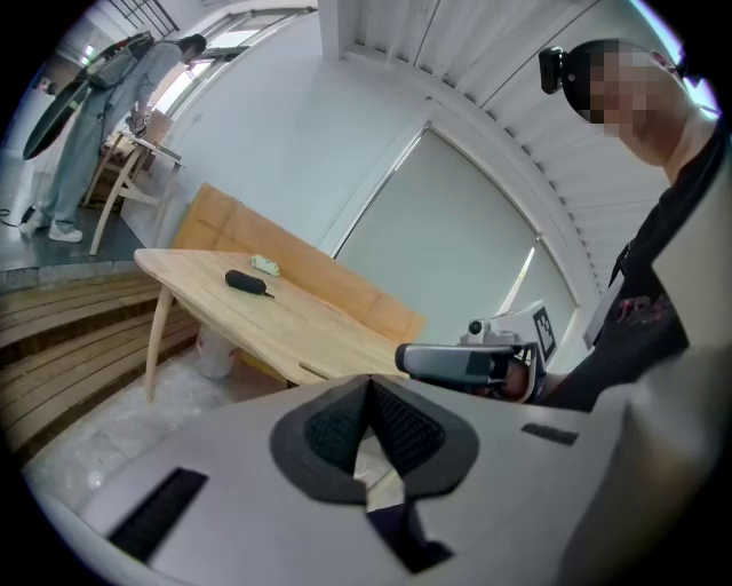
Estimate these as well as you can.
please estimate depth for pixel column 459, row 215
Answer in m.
It's about 1.272m away.
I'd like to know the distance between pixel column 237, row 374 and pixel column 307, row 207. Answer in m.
I get 1.181m.
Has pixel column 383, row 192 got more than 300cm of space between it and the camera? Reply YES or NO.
NO
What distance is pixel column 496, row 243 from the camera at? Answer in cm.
About 133.8cm.
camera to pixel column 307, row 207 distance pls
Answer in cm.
Approximately 104.1cm.
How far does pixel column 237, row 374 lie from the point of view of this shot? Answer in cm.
Depth: 89.3cm.
